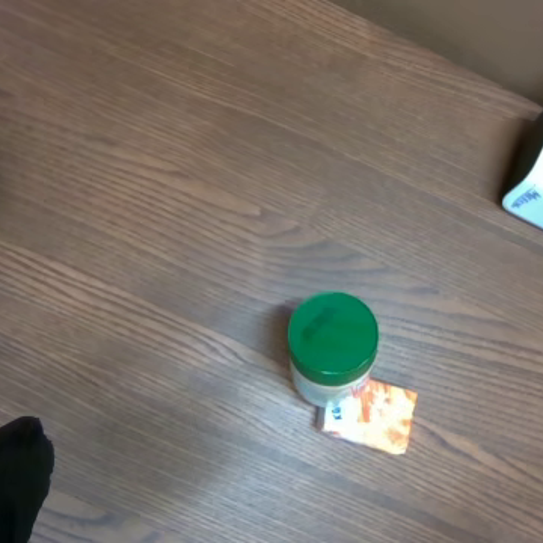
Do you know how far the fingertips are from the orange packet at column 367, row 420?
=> The gap is 12.9 in.
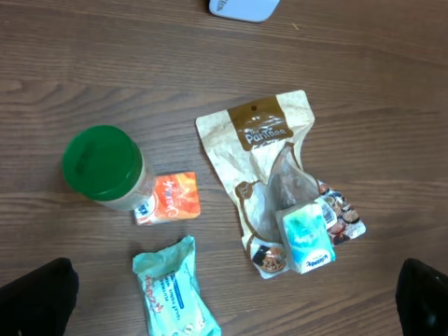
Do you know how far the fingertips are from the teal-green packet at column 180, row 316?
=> The gap is 10.9 in.
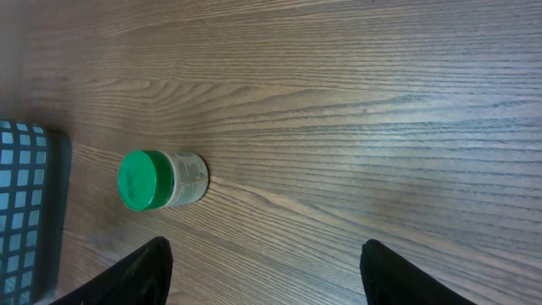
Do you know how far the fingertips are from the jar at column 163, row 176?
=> The gap is 8.7 in.
